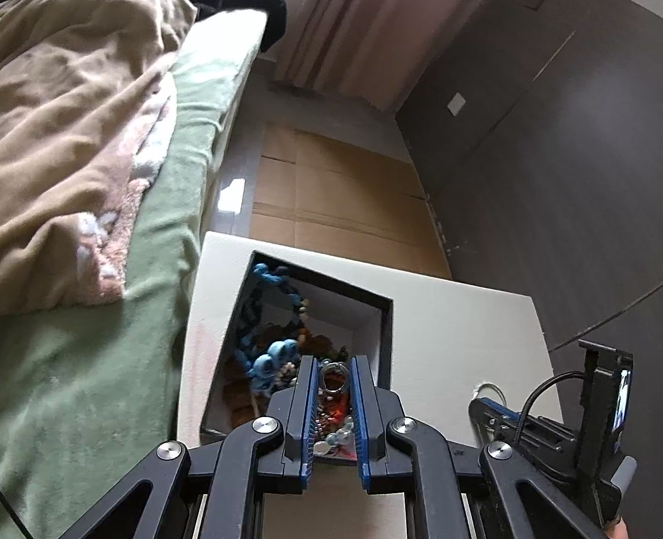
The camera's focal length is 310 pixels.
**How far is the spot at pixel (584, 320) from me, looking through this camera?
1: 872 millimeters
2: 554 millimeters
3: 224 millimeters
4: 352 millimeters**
2

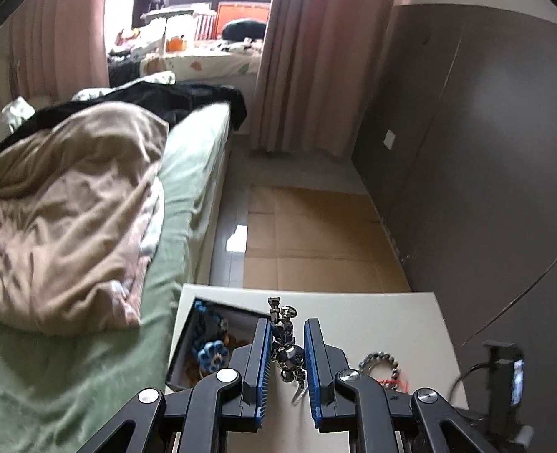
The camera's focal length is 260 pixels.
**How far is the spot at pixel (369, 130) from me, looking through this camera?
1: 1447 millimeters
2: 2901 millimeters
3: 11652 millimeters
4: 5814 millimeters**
1

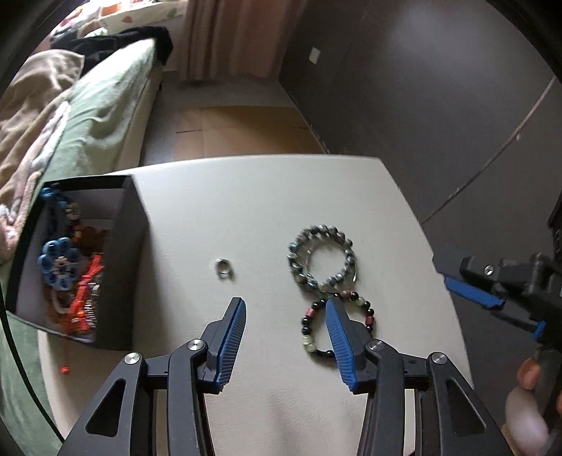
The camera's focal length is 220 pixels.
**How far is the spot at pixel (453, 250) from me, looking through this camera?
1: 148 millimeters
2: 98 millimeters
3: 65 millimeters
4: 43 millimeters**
2

